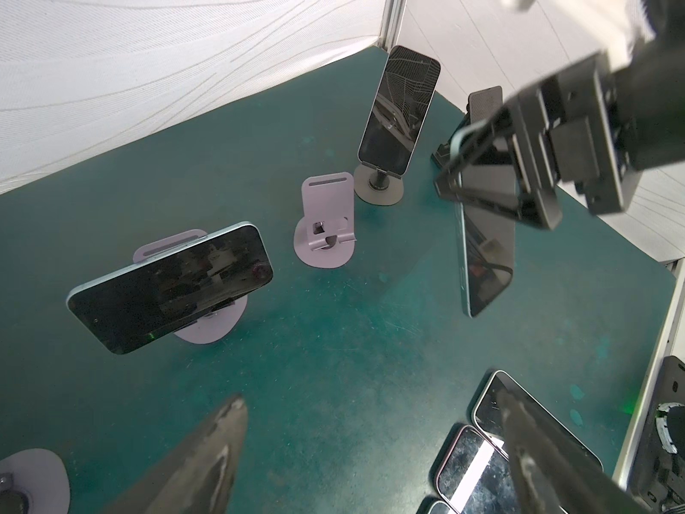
Q1. With fingertips that can travel 6.9 centimetres in a straight line, would the gripper manage to reach the blue-edged phone? Write 1 for yes and 0 for no.
A1. 0

Q2. Is the empty lilac stand at (325, 208) on the left-hand side of the gripper? Write 1 for yes and 0 for no.
A2. 1

